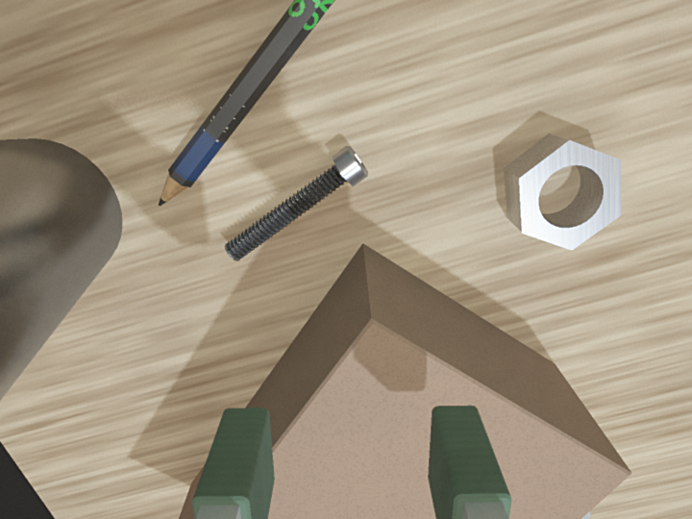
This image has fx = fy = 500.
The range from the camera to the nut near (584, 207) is 171mm.
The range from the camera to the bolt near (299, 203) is 169mm.
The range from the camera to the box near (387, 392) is 137mm.
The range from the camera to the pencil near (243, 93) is 157mm.
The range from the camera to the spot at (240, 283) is 191mm.
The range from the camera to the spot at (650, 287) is 193mm.
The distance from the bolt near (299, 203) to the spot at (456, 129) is 59mm.
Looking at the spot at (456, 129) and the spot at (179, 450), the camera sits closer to the spot at (456, 129).
